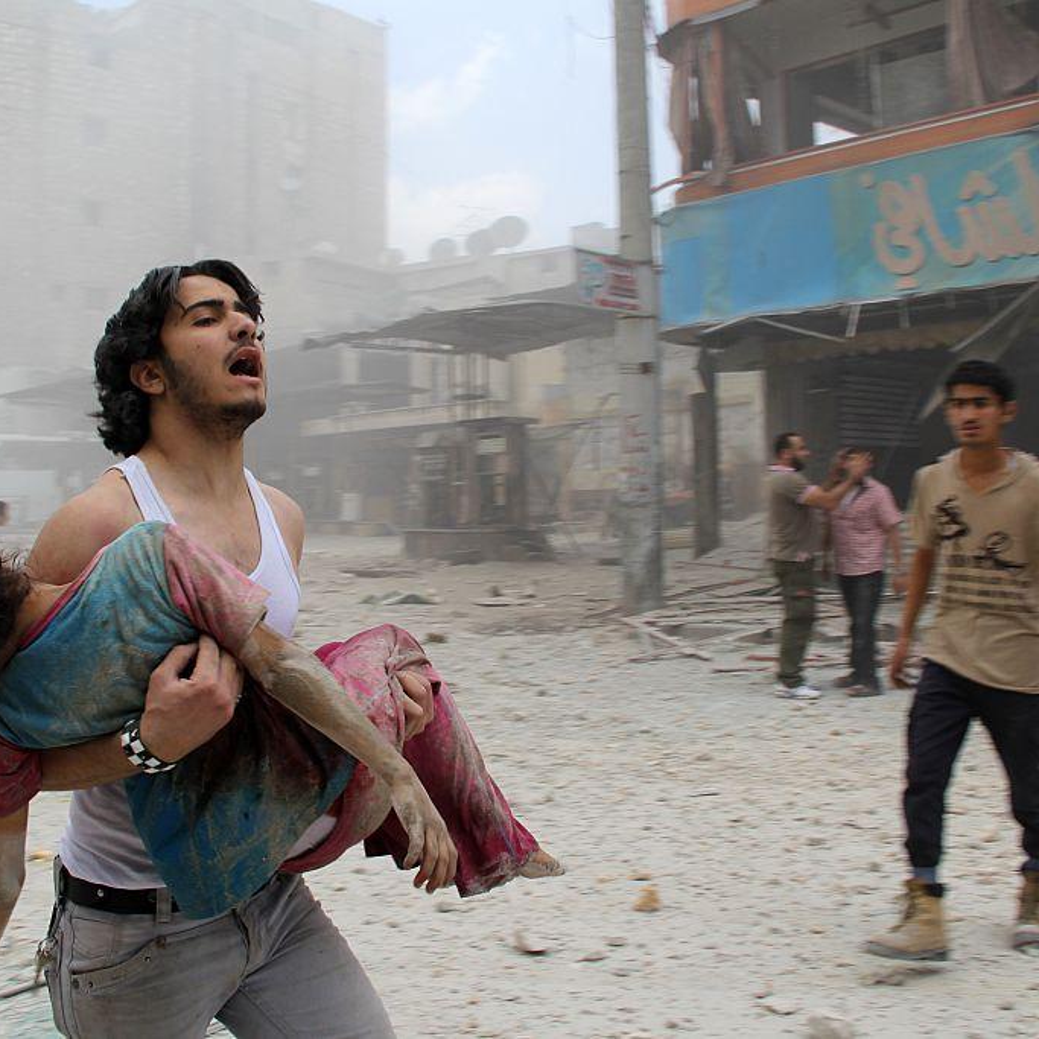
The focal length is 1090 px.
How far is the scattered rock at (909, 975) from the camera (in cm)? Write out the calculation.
Edges: (870, 973), (939, 973)
Actual size: about 20.4 cm
Apparent size = 939 - 870 = 69 px
Depth = focal length * actual size / apparent size = 1090 * 20.4 / 69 = 322.3 cm
